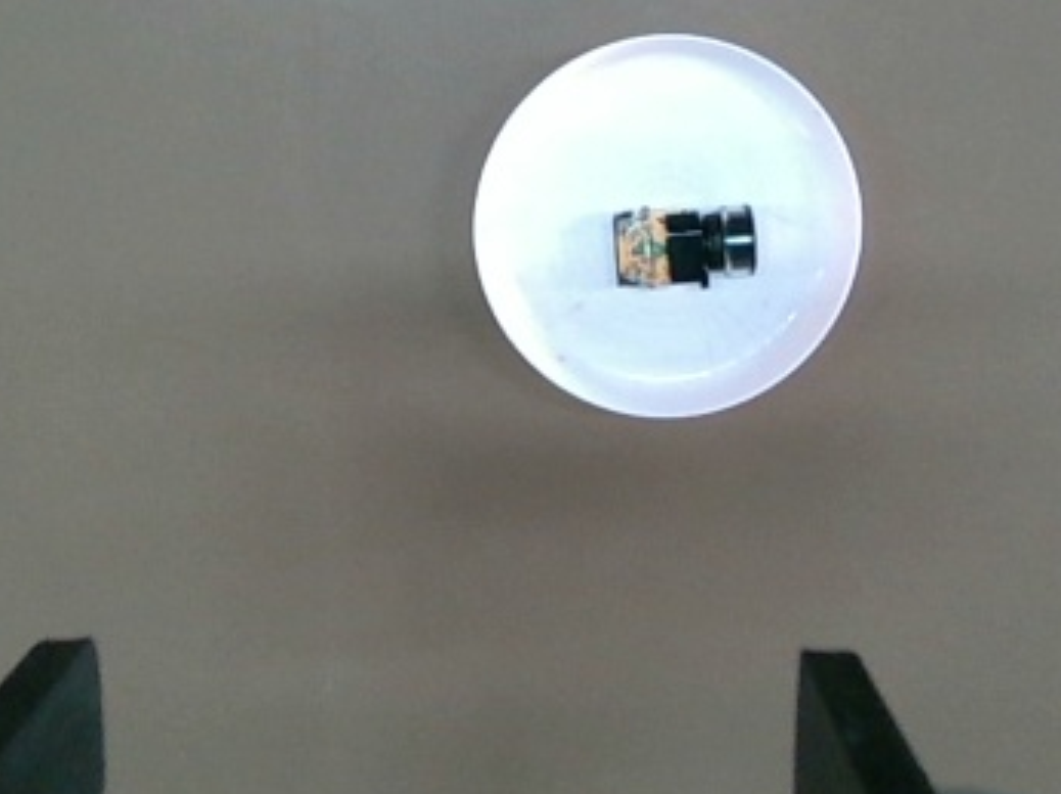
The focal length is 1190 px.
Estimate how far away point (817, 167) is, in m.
0.567
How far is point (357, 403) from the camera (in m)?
0.599
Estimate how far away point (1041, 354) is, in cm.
58.6
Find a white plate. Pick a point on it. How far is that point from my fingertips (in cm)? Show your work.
Where the fingertips would meet: pixel (459, 679), depth ≈ 16.4 cm
White plate: pixel (648, 121), depth ≈ 57.0 cm
Forward = object depth - fingertip depth = 57.0 - 16.4 = 40.6 cm
Right of the fingertips ≈ 6.4 cm
Down from the fingertips ≈ -12.0 cm
Distance = sqrt(forward^2 + right^2 + down^2) = sqrt(40.6^2 + 6.4^2 + (-12.0)^2) = 42.8 cm
